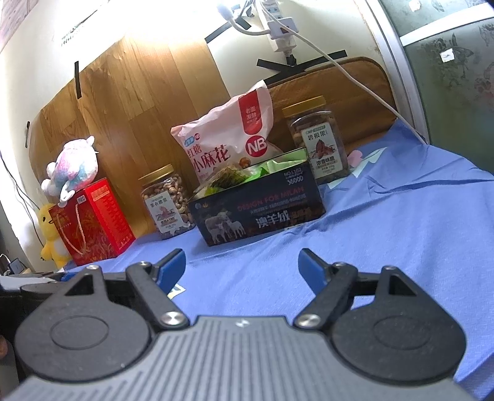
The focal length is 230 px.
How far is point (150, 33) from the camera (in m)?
0.443
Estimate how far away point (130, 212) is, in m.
0.611
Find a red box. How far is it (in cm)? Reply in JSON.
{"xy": [103, 234], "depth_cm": 50.2}
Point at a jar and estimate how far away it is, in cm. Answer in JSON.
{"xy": [163, 194], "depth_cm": 48.6}
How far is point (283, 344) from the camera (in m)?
0.045
